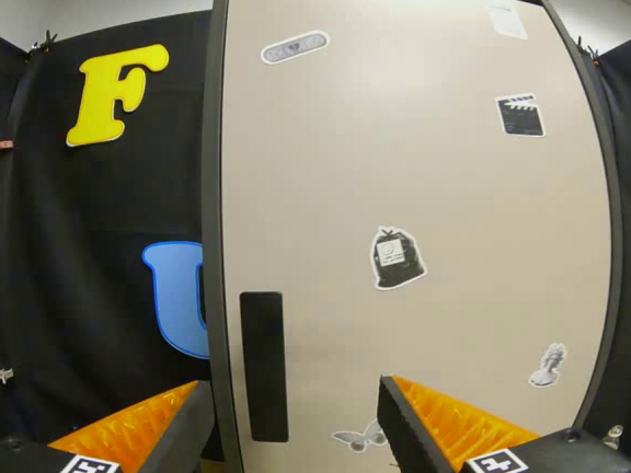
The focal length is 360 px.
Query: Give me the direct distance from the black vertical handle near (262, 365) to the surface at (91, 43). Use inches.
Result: 44.4 inches
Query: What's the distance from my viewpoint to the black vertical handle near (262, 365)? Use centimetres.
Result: 26.5 centimetres
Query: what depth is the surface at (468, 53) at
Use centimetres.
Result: 26.9 centimetres
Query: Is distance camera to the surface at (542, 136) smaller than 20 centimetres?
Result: no
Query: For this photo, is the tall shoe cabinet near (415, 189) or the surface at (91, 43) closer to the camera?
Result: the tall shoe cabinet near (415, 189)
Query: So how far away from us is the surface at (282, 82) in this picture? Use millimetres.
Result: 274 millimetres
